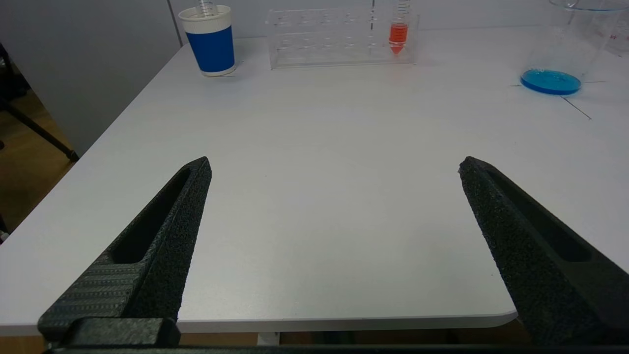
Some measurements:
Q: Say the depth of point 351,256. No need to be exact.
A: 0.25 metres
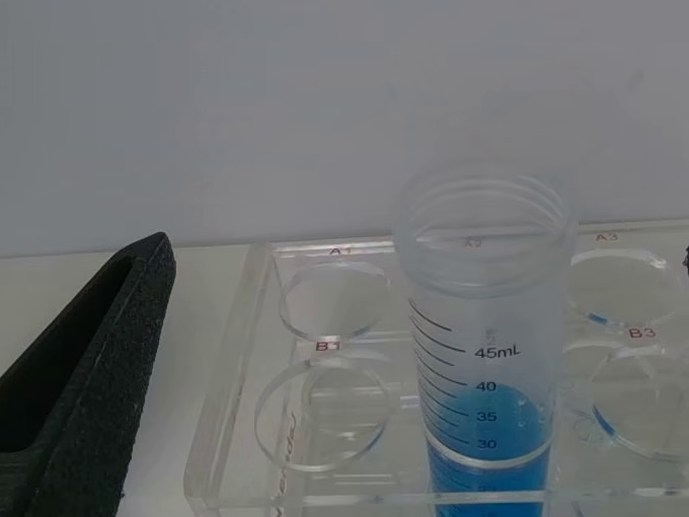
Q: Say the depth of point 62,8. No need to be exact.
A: 0.26 metres
